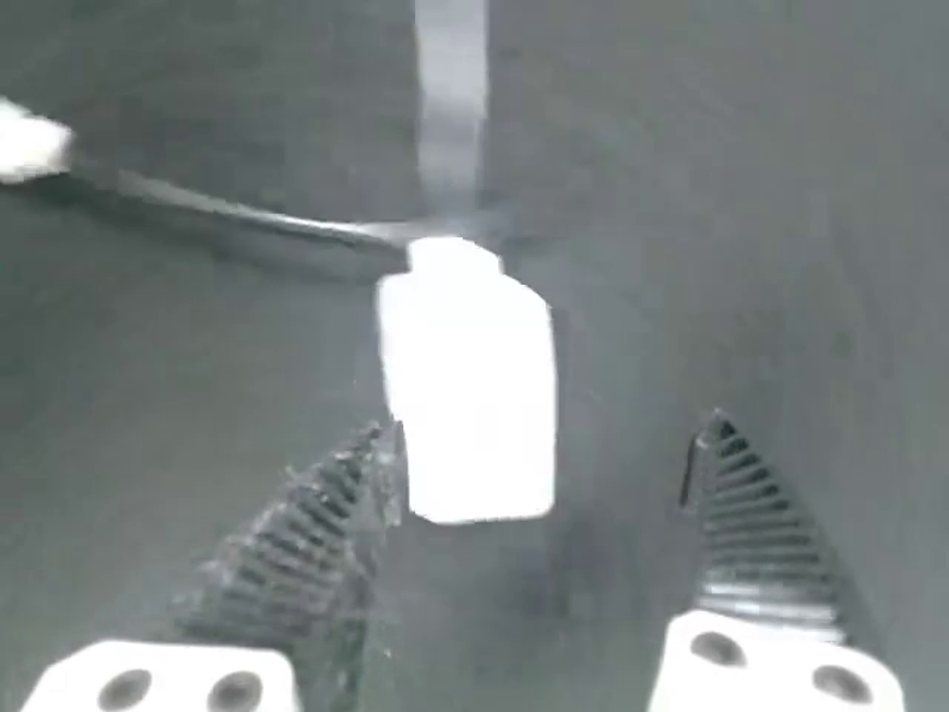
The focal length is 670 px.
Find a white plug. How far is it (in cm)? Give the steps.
Position in the image: (466, 337)
Edges: (459, 238), (480, 519)
Apparent size = √((480 − 459)² + (519 − 238)²) = 282 px
True size ≈ 6.8 cm
Distance from the camera = focal length × true size ÷ apparent size = 670 × 6.8 ÷ 282 = 16.2 cm
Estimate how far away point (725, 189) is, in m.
0.160
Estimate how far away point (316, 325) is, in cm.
14.8
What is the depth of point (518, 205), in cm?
15.2
